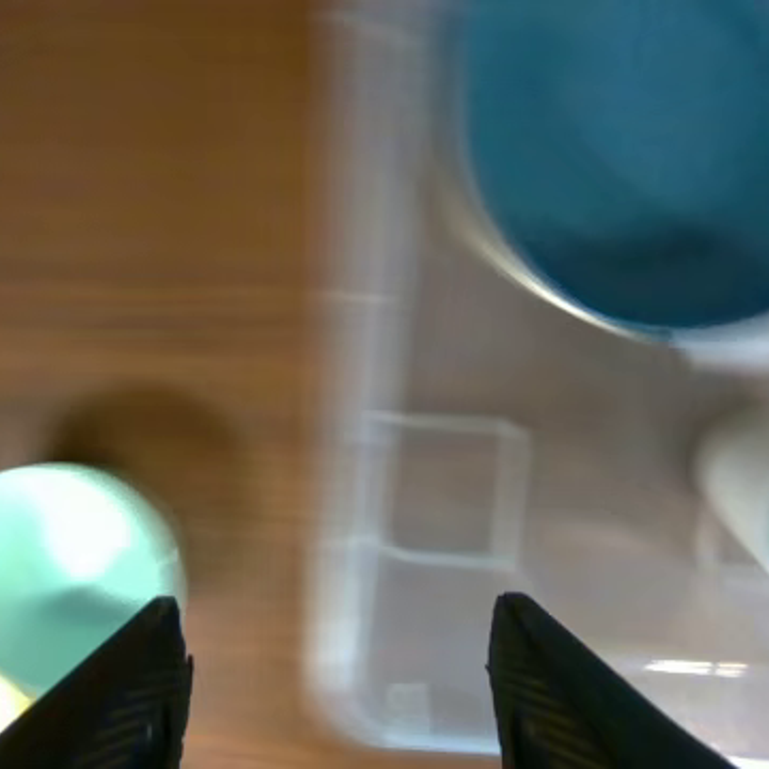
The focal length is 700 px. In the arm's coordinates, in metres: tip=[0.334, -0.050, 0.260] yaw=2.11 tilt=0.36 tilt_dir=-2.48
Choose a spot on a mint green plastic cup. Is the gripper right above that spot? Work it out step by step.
Mint green plastic cup: pixel (52, 558)
Where the gripper would land: (368, 398)
Offset right in the picture ~ -0.172 m
Offset up in the picture ~ -0.091 m
Picture right, in the arm's axes = (cos(yaw), sin(yaw)) = (cos(2.11), sin(2.11)) = (-0.513, 0.858)
Picture up, in the arm's axes = (-sin(yaw), cos(yaw)) = (-0.858, -0.513)
Move = offset right * picture right + offset up * picture up = -0.172 * (-0.513, 0.858) + (-0.091) * (-0.858, -0.513) = (0.166, -0.101) m
New position = tip + move = (0.334, -0.050) + (0.166, -0.101) = (0.500, -0.151) m
Length of the move = sqrt(0.166**2 + (-0.101)**2) = 0.194 m
Lined up (within 0.02 m)? 0.194 >= 0.02, so no
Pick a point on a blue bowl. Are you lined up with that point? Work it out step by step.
Blue bowl: pixel (708, 148)
Where the gripper would land: (368, 398)
Offset right in the picture ~ 0.157 m
Offset up in the picture ~ 0.123 m
Picture right, in the arm's axes = (cos(yaw), sin(yaw)) = (cos(2.11), sin(2.11)) = (-0.513, 0.858)
Picture up, in the arm's axes = (-sin(yaw), cos(yaw)) = (-0.858, -0.513)
Move = offset right * picture right + offset up * picture up = 0.157 * (-0.513, 0.858) + 0.123 * (-0.858, -0.513) = (-0.186, 0.072) m
New position = tip + move = (0.334, -0.050) + (-0.186, 0.072) = (0.148, 0.022) m
Length of the move = sqrt((-0.186)**2 + 0.072**2) = 0.199 m
Lined up (within 0.02 m)? 0.199 >= 0.02, so no
